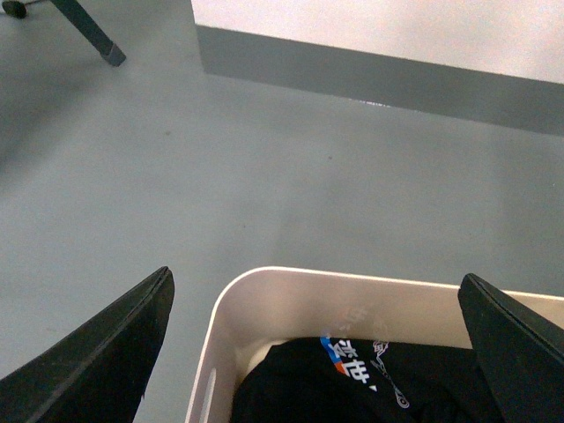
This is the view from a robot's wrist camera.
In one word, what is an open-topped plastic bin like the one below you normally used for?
Storage
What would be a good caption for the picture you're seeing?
Black fabric with a printed design lies in a beige bin on a grey floor, between two dark gripper fingers.
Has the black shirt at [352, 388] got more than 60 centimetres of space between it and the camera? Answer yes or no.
no
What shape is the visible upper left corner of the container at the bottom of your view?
Rounded
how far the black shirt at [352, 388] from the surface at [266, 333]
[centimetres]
12.9 centimetres
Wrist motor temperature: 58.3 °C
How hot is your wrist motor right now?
My wrist motor is at 58.3 °C.
